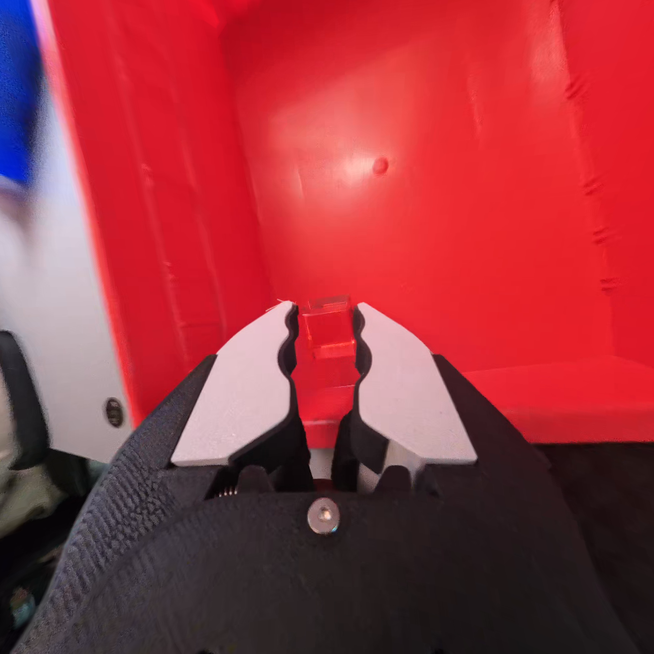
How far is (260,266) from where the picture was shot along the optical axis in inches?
7.73

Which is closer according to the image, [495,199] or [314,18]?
[495,199]

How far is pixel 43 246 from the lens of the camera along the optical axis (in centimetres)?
32.8

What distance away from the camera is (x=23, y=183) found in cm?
33.3

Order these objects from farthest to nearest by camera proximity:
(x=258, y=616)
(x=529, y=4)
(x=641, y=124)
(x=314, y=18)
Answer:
(x=314, y=18) → (x=529, y=4) → (x=641, y=124) → (x=258, y=616)

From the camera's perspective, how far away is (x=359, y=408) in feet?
0.244

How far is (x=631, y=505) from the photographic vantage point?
0.126 metres

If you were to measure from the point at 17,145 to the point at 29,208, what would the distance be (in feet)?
0.219

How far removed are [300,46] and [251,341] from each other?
202mm

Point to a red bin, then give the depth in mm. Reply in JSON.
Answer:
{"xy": [442, 219], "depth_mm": 157}

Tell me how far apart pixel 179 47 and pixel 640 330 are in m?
0.289

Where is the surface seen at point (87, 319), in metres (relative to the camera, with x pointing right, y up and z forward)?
(-0.271, 0.009, 0.309)

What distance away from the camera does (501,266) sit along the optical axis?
5.87 inches

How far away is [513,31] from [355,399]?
0.658 ft

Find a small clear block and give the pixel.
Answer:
(328,330)

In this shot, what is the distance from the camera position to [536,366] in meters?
0.146

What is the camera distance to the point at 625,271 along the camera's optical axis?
4.86 inches

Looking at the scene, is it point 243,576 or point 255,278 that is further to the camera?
point 255,278

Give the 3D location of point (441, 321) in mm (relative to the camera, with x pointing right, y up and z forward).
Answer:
(68, 3, 162)
